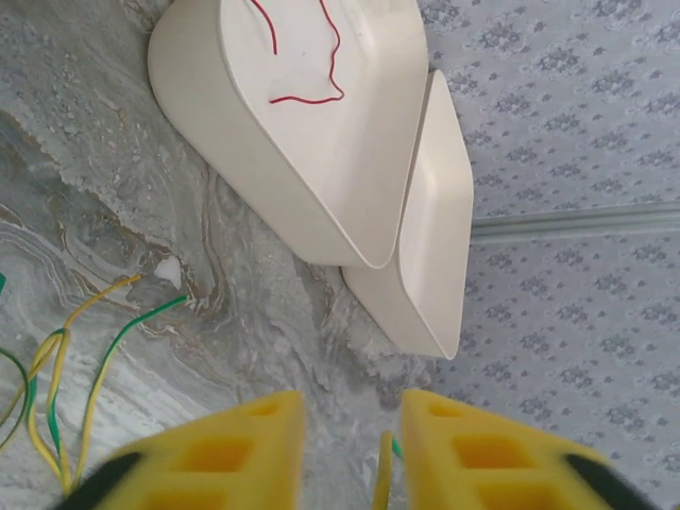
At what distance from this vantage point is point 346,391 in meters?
0.461

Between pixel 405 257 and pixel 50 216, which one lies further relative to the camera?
pixel 405 257

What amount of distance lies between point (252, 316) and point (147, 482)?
280mm

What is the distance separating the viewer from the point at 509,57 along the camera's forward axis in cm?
56.1

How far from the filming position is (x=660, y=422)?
0.629m

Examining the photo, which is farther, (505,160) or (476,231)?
(476,231)

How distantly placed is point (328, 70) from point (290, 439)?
445 millimetres

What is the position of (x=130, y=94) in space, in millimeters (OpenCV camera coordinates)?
(-129, -97, 248)

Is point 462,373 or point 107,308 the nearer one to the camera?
point 107,308

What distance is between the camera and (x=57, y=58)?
0.698 ft

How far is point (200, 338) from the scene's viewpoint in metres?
0.286

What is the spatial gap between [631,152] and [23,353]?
801mm

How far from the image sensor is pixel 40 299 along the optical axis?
200 millimetres

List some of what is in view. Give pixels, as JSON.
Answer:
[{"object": "yellow strand", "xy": [383, 472]}]

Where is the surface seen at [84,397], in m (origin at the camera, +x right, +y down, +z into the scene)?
(-0.136, 0.074, 0.216)

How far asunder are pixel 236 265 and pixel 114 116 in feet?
0.426

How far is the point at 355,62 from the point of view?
1.695 ft

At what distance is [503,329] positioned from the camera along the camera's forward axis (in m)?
0.802
